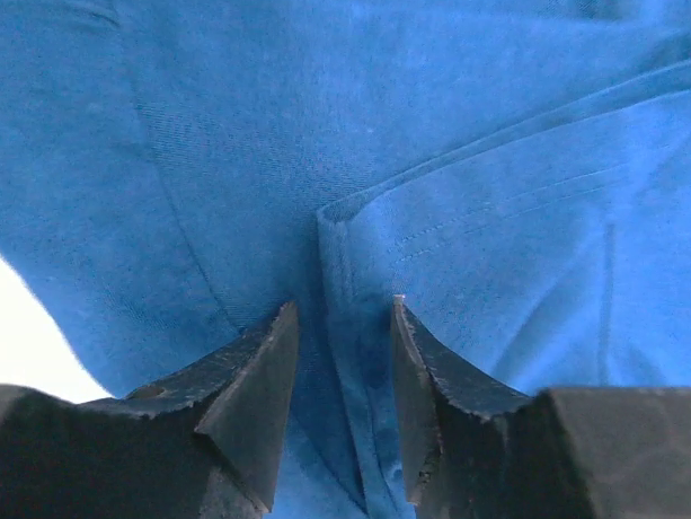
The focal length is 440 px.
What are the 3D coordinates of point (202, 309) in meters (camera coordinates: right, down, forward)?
(-0.044, 0.015, 0.138)

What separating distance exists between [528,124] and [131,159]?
119mm

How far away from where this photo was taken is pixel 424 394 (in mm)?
77

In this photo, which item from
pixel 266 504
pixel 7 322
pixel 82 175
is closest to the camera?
pixel 266 504

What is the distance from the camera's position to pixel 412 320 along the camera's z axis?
0.410 feet

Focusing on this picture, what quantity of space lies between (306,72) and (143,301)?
0.275ft

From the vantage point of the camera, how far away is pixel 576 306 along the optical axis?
0.15 m

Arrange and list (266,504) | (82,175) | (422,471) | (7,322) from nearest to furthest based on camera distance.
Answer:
(422,471) < (266,504) < (82,175) < (7,322)

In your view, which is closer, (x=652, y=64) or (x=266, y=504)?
(x=266, y=504)

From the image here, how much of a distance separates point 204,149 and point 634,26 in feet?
0.43

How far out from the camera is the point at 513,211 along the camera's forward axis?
0.14 metres

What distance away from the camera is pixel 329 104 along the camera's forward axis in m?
0.13

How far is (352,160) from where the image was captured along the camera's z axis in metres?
0.13

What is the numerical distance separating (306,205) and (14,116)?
0.266 ft

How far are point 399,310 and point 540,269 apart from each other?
0.167 ft

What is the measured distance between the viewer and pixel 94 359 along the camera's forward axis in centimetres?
13.7

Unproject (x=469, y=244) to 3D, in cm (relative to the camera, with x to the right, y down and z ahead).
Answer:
(4.0, -0.5, 14.2)

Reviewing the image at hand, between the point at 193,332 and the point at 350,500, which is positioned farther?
the point at 350,500

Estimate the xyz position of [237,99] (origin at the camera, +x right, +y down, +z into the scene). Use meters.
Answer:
(-0.031, -0.046, 0.129)

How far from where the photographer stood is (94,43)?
12.0cm

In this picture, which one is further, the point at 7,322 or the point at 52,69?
the point at 7,322

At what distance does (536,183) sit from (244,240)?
0.09 meters

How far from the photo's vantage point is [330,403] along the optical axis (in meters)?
0.15
